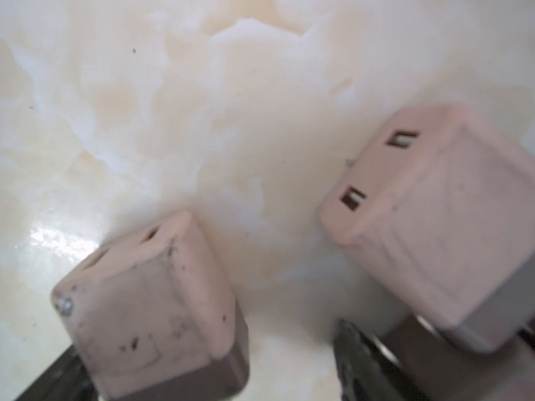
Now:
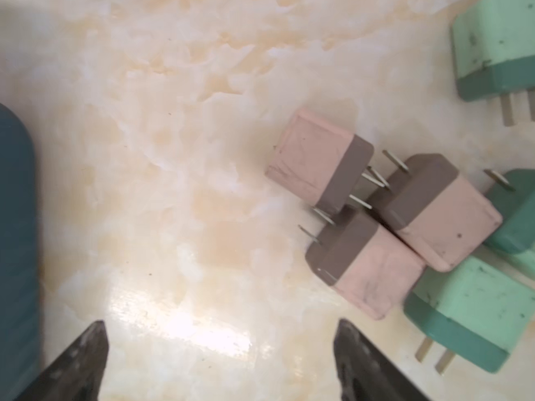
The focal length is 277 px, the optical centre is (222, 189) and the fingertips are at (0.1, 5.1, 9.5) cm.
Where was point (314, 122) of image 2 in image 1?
[501, 153]
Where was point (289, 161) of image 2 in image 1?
[409, 234]
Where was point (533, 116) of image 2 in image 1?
out of view
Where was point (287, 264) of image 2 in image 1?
[323, 367]
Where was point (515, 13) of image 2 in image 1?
out of view
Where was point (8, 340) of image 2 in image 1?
out of view
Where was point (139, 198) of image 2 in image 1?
[60, 216]
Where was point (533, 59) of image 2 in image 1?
out of view
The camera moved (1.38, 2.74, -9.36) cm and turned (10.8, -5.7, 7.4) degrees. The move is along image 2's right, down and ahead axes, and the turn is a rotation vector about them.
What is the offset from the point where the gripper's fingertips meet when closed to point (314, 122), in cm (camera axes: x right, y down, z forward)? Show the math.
Match in image 1: (501, 153)
Lens distortion: small
Corrected for the turn = (501, 153) rotated by (-10.8, 5.7, -7.4) degrees = (552, 163)
Shift in x = 552 - 314 = 238 px
Pixels from centre = 552 - 222 = 330 px
Depth = (focal length * move right - pixels from centre * move ahead) / shift = (277 * 1.38 - 330 * (-9.36)) / 238 = (382.26 - (-3088.8)) / 238 = 3471.06 / 238 = 14.6 cm
Right of the camera ≈ 4.8 cm
Down from the camera ≈ -3.3 cm
From the fingertips = (right, down, depth) - fingertips = (4.8, -3.3, 14.6) - (0.1, 5.1, 9.5) = (4.7, -8.4, 5.1) cm
Between the fingers? no
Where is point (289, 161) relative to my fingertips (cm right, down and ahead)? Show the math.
Match in image 1: (409, 234)
Lens distortion: small
Corrected for the turn = (409, 234) rotated by (-10.8, 5.7, -7.4) degrees = (470, 266)
Shift in x = 470 - 289 = 181 px
Pixels from centre = 470 - 222 = 248 px
Depth = (focal length * move right - pixels from centre * move ahead) / shift = (277 * 1.38 - 248 * (-9.36)) / 181 = (382.26 - (-2321.28)) / 181 = 2703.54 / 181 = 14.9 cm
Right of the camera = (x - centre x) * depth / focal length = (289 - 222) * 14.9 / 277 = 3.6 cm
Down from the camera = (y - centre y) * depth / focal length = (161 - 189) * 14.9 / 277 = -1.5 cm
From the fingertips = (right, down, depth) - fingertips = (3.6, -1.5, 14.9) - (0.1, 5.1, 9.5) = (3.5, -6.6, 5.4) cm
Between the fingers? no
